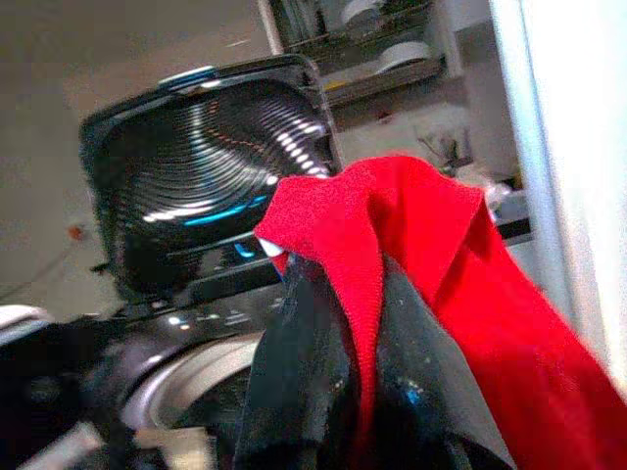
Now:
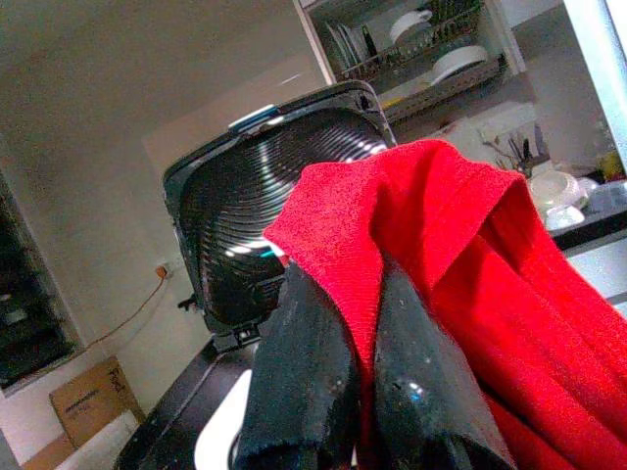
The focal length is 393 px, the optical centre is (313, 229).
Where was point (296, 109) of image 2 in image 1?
[235, 75]
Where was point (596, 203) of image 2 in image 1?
[506, 207]
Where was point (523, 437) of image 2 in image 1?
on the gripper
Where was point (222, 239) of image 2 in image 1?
[141, 203]
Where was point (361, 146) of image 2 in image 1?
[296, 123]
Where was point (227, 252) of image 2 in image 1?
[146, 217]
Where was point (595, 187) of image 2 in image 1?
[506, 193]
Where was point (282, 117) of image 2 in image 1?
[219, 82]
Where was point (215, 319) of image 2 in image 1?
[126, 287]
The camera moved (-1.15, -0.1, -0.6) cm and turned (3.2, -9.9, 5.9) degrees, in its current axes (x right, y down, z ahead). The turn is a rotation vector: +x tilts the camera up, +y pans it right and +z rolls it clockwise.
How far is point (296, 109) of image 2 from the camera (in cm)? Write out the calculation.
In image 1: (235, 75)
Lens distortion: small
With the camera's turn undone = (235, 75) rotated by (-3.2, 9.9, -5.9) degrees = (291, 108)
Disparity in x = 291 - 296 = -5 px, too small to triangulate
Depth by eye ≈ 78.2 cm
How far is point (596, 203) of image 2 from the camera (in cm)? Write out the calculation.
In image 1: (506, 207)
Lens distortion: small
With the camera's turn undone = (506, 207) rotated by (-3.2, 9.9, -5.9) degrees = (596, 202)
Disparity in y = 202 - 203 = -1 px, too small to triangulate
Depth by eye ≈ 104.5 cm
